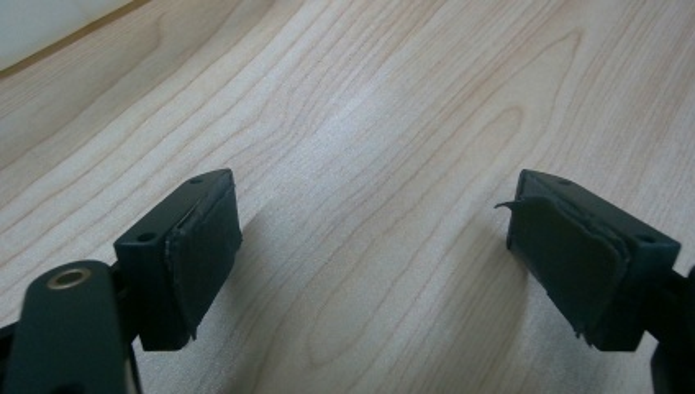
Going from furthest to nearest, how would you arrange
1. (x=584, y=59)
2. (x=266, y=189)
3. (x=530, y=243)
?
(x=584, y=59) → (x=266, y=189) → (x=530, y=243)

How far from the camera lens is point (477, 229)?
103 mm

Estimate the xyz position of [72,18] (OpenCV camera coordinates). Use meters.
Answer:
(-0.103, -0.067, 0.133)

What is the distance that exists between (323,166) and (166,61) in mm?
74

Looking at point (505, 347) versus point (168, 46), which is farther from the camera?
point (168, 46)

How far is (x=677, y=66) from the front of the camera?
13.0 centimetres

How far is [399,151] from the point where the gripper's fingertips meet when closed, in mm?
18

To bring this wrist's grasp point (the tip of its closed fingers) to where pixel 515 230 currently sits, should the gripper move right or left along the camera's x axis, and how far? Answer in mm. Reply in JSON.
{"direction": "right", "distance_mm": 36}

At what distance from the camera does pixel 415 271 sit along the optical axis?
0.098 meters

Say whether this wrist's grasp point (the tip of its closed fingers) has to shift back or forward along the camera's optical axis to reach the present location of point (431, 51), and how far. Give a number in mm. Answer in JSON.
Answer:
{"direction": "forward", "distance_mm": 21}

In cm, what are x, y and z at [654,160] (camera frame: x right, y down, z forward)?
(9.9, -1.2, 11.4)

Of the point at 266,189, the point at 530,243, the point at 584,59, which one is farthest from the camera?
the point at 584,59

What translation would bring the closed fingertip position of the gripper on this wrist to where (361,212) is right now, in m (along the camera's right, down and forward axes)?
(-0.006, 0.003, -0.006)

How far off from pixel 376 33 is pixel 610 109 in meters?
0.088

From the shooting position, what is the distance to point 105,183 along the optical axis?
10.9cm

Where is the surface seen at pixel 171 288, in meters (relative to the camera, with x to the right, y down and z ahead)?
(-0.031, 0.016, 0.062)

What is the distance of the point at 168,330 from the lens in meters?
0.064

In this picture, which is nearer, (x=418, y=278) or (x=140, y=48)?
(x=418, y=278)

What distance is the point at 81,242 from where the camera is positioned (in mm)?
101

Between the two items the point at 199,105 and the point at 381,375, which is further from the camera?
the point at 199,105

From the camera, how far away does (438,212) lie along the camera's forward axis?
0.346 ft

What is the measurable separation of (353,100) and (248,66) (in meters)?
0.041

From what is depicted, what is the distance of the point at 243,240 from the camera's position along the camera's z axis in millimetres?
102

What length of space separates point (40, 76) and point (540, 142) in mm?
176

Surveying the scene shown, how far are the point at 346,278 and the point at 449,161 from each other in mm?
49

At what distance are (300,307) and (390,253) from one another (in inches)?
1.13

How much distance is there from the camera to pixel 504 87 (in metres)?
0.126
